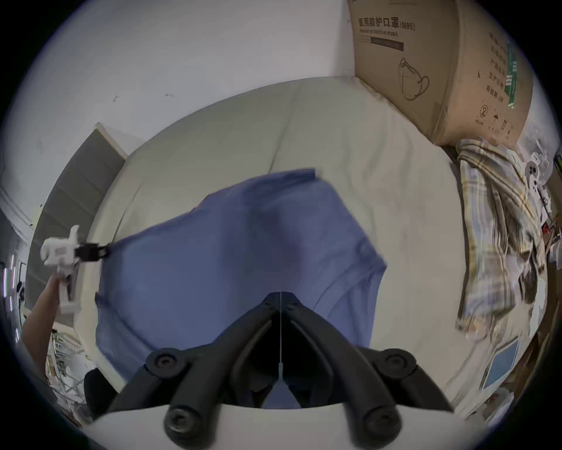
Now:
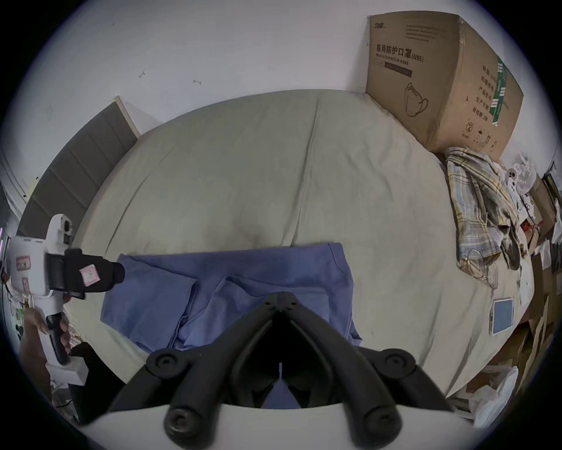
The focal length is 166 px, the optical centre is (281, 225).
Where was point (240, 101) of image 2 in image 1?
[215, 107]
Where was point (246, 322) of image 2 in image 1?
on the gripper
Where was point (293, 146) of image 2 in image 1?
[252, 166]
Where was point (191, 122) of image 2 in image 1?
[167, 139]
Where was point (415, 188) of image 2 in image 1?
[414, 213]
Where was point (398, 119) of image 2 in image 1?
[395, 105]
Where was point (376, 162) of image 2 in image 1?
[360, 176]
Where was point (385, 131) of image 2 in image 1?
[378, 124]
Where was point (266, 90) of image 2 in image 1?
[243, 89]
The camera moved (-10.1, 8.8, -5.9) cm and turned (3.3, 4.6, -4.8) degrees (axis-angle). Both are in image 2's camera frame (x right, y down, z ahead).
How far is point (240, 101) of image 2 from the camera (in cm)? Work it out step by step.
Match in image 1: (215, 107)
Lens distortion: too large to triangulate
Depth ≈ 66.1 cm
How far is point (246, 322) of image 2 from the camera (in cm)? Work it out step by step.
Match in image 1: it moves with the camera, so can't triangulate
Depth ≈ 7.0 cm
